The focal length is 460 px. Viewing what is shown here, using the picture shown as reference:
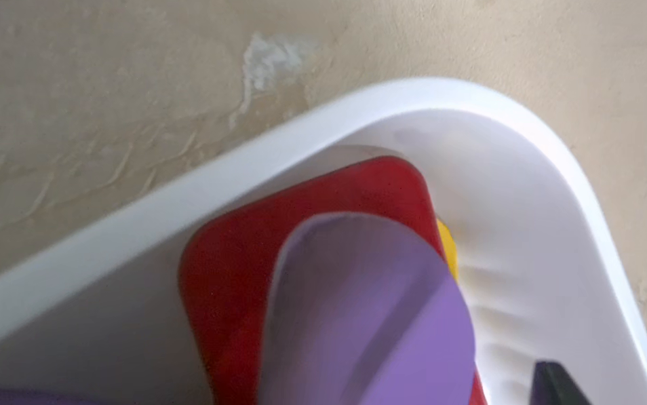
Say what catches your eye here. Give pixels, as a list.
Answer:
- red shovel (289, 225)

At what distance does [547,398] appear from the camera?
0.257ft

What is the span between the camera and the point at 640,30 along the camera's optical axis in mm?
196

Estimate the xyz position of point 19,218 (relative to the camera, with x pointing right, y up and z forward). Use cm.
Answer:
(-6.4, -0.2, 11.8)

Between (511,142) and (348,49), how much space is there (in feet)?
0.21

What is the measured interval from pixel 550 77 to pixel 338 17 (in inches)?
3.87

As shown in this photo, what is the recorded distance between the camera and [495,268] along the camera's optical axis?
0.447 feet

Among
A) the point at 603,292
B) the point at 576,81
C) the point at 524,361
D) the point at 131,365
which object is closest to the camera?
the point at 603,292

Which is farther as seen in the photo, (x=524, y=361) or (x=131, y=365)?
(x=524, y=361)

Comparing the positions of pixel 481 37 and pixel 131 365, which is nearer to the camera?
pixel 131 365

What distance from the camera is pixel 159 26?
0.12 meters

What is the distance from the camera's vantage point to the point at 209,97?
128 millimetres

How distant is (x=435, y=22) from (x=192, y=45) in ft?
0.26

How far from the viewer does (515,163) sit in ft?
0.33

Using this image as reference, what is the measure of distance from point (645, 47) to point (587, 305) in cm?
16.2

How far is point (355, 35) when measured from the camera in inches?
5.52

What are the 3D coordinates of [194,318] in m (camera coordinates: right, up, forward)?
(-0.027, -0.024, 0.119)

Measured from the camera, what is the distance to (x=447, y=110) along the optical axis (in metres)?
0.08
